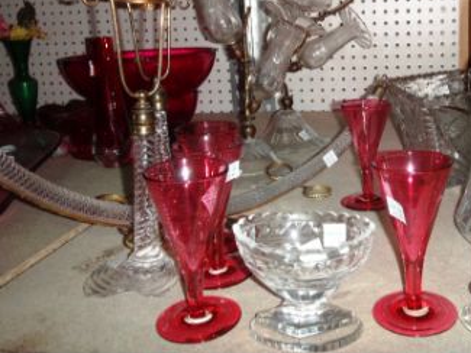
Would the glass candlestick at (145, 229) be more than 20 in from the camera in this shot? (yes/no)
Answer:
yes
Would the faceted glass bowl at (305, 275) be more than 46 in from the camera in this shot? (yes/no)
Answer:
no
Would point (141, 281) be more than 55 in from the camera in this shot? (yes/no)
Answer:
no
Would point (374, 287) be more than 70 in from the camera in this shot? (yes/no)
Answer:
no
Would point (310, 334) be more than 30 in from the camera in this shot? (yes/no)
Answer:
no
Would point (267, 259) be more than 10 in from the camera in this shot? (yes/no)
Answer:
yes
